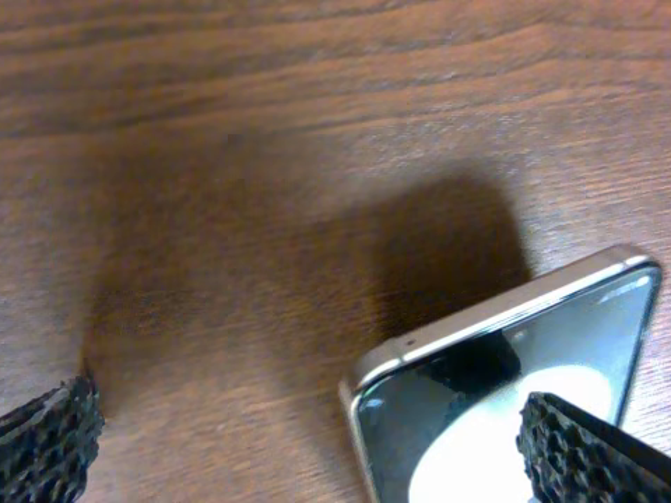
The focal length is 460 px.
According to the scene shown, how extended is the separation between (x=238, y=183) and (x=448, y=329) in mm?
53

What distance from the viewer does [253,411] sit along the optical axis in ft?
0.360

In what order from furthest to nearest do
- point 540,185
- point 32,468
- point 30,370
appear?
1. point 540,185
2. point 30,370
3. point 32,468

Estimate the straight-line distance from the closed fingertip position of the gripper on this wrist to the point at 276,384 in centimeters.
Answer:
1.8

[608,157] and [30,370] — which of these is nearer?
[30,370]

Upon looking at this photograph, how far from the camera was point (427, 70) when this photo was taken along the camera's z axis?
101 mm

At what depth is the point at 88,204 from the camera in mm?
88

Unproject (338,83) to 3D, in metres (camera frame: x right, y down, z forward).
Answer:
(0.001, -0.036, 0.096)

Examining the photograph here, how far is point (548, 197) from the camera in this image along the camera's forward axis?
11.8 centimetres

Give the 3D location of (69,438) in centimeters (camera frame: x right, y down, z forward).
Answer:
(-5.0, 3.5, 8.2)

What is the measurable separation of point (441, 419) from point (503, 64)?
82 mm

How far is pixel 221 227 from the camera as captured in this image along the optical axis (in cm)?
9.7

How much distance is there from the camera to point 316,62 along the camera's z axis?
0.094 m

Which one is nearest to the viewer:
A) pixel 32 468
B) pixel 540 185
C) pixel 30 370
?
pixel 32 468

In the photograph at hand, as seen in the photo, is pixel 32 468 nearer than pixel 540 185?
Yes

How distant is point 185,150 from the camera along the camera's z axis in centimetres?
9.1

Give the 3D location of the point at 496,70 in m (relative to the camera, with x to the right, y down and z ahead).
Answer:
(0.037, -0.042, 0.106)

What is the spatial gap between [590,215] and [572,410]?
0.059 meters

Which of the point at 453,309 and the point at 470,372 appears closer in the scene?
the point at 470,372

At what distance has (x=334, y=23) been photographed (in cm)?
9.3

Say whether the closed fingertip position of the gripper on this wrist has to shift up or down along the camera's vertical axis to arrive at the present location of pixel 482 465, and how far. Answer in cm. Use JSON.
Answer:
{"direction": "down", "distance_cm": 1.8}

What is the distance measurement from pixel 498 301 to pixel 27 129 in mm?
98

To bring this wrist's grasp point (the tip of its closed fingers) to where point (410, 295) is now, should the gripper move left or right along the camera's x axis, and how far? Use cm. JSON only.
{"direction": "right", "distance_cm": 2.3}

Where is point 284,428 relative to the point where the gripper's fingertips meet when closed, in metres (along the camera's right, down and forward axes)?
(-0.008, 0.010, 0.018)

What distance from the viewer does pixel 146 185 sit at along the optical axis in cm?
9.1

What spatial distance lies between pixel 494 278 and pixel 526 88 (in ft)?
0.155
